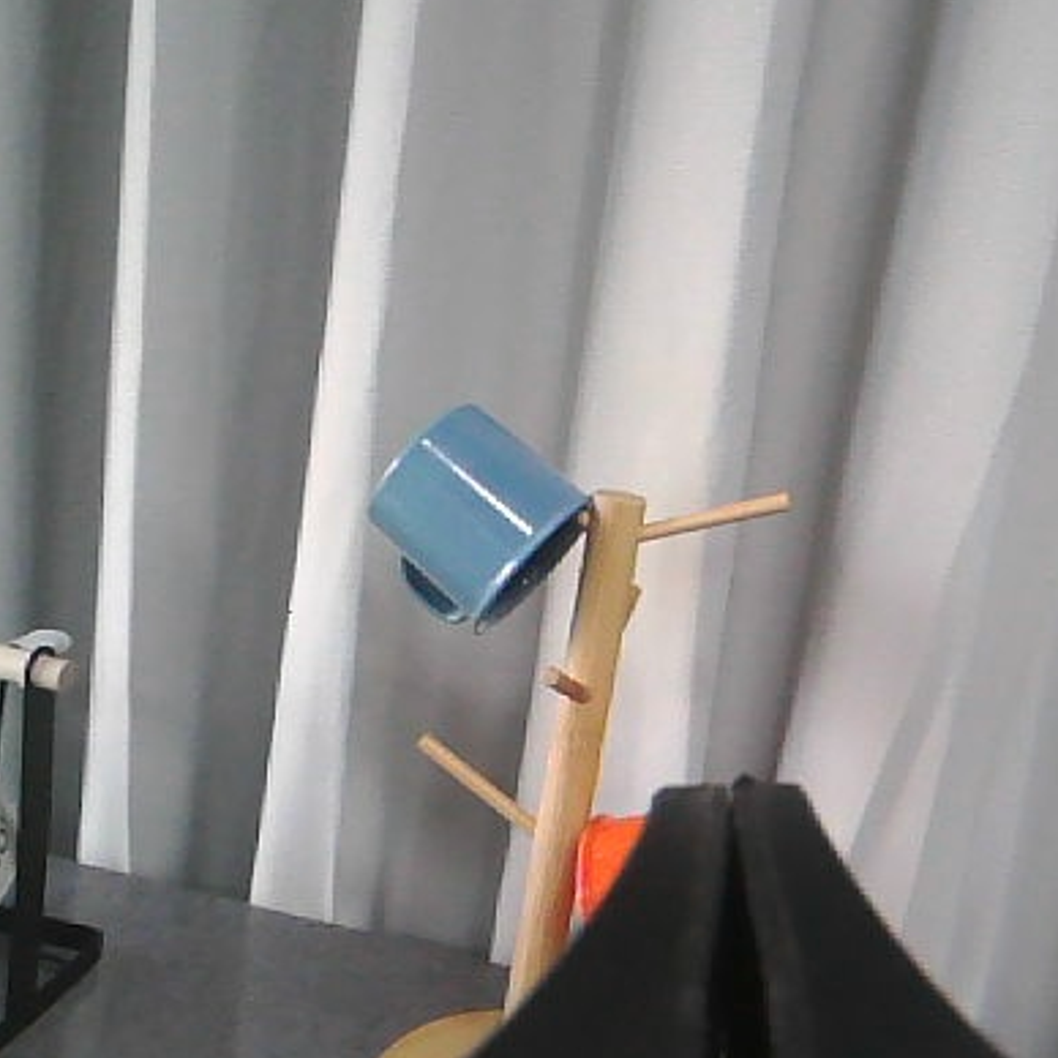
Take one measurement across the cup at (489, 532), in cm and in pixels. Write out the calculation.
Real size ≈ 7.7 cm
Endpoints: (406, 449), (539, 582)
Apparent size = √((539 − 406)² + (582 − 449)²) = 188 px
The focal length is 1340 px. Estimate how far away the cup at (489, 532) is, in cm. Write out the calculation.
Distance from the camera = focal length × real size ÷ apparent size = 1340 × 7.7 ÷ 188 = 54.9 cm
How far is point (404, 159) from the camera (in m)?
0.630
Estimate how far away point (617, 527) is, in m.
0.544
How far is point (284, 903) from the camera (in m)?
0.738
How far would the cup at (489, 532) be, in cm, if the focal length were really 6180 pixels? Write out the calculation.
Distance from the camera = focal length × real size ÷ apparent size = 6180 × 7.7 ÷ 188 = 253.1 cm
